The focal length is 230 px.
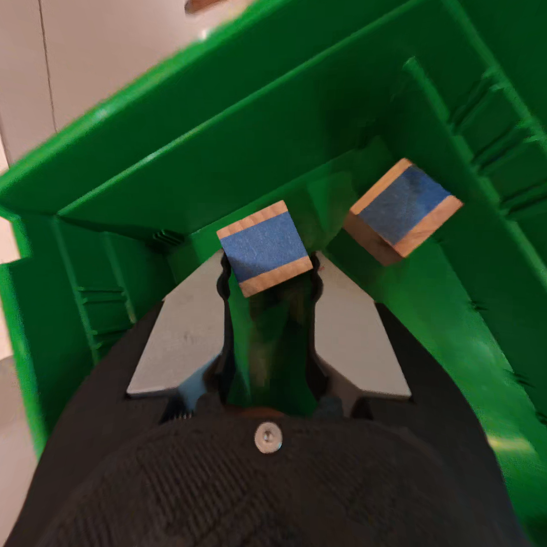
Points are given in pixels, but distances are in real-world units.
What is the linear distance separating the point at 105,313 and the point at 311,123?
0.500ft

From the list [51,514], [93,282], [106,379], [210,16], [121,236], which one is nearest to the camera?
[51,514]

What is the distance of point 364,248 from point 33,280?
0.586 ft

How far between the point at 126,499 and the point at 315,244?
153 mm

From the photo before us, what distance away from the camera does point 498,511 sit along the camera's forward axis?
0.044m

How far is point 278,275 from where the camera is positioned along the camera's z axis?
0.120m

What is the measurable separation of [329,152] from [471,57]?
0.265 ft

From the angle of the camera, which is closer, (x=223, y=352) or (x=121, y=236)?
(x=223, y=352)

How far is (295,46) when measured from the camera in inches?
3.67

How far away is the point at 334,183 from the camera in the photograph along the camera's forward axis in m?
0.170

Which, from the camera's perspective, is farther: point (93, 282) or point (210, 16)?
point (210, 16)

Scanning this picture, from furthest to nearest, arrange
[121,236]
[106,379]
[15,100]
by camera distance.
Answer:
[15,100] → [121,236] → [106,379]

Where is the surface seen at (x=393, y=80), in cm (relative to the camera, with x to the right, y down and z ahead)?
(6.4, -10.3, 12.6)

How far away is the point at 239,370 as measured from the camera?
17.3cm

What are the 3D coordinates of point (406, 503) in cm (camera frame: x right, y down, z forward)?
(2.3, 4.0, 4.2)

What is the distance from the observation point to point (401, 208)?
0.406 feet

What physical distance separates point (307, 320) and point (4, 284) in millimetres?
153

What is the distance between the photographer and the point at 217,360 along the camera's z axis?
70 mm

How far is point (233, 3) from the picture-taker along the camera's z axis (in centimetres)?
20.0

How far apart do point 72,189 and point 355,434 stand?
0.490 ft

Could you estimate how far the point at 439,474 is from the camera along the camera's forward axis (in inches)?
1.79

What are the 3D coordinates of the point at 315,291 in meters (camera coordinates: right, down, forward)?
(0.020, 0.009, 0.113)

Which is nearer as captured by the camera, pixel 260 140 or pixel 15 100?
pixel 260 140
